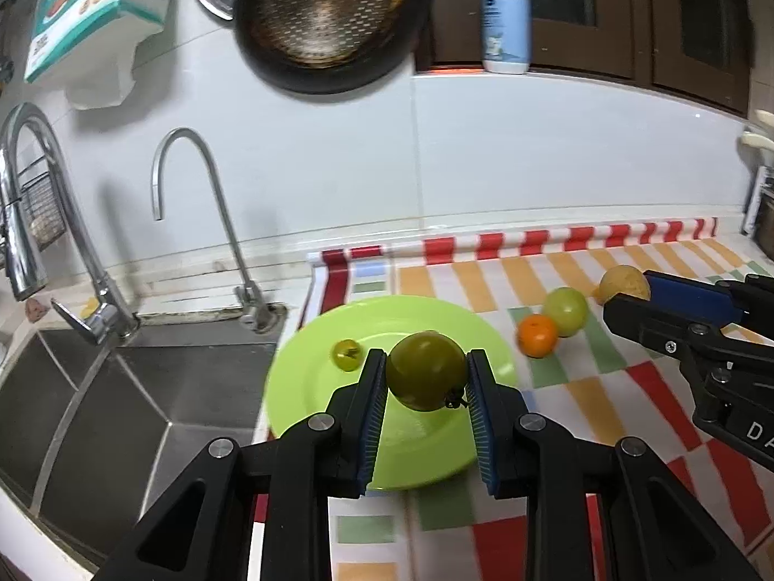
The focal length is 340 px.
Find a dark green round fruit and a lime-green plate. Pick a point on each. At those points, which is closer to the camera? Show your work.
Dark green round fruit: pixel (425, 372), depth ≈ 10.8 cm
Lime-green plate: pixel (422, 449), depth ≈ 22.6 cm
Comparison: 10.8 < 22.6
Closer: dark green round fruit
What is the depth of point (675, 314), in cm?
10.5
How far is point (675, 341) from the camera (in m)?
0.097
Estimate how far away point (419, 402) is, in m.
0.109
